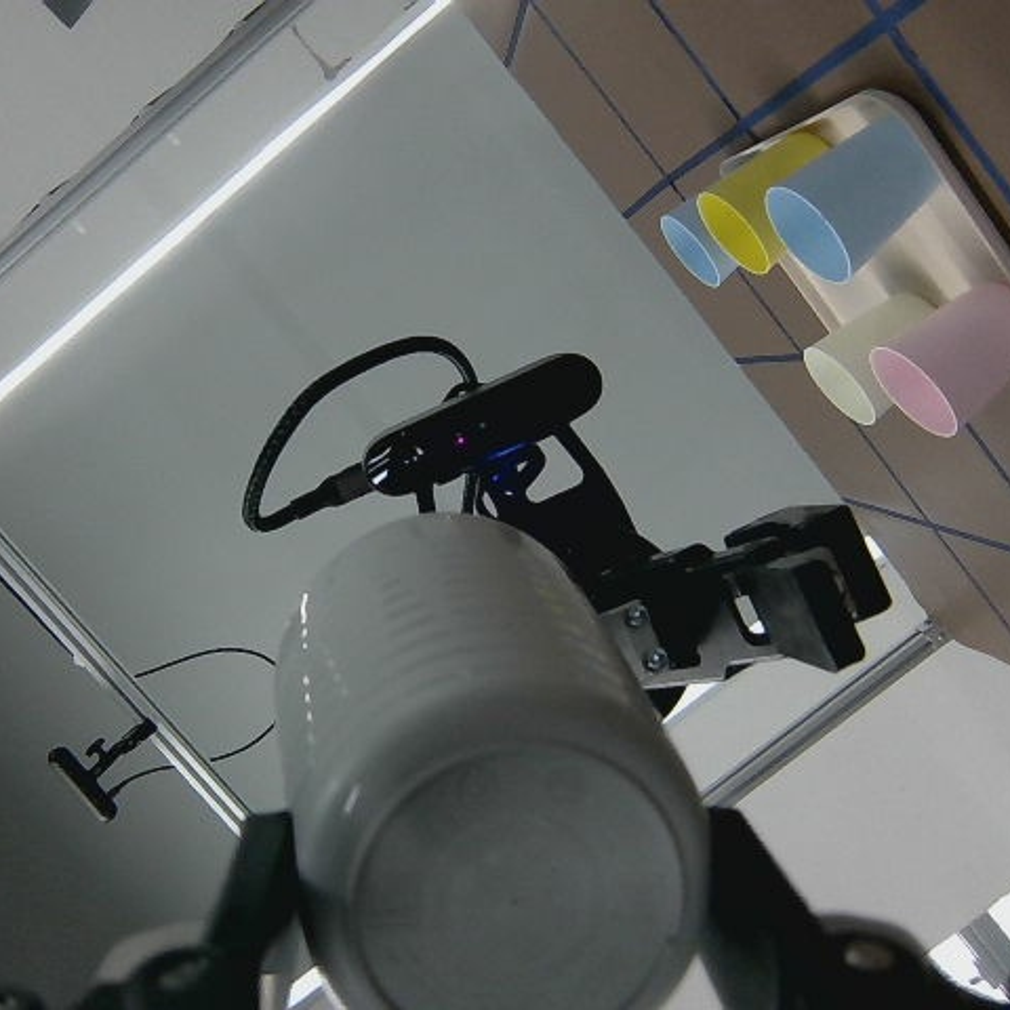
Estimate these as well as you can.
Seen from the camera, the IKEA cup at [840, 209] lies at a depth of 23 in.
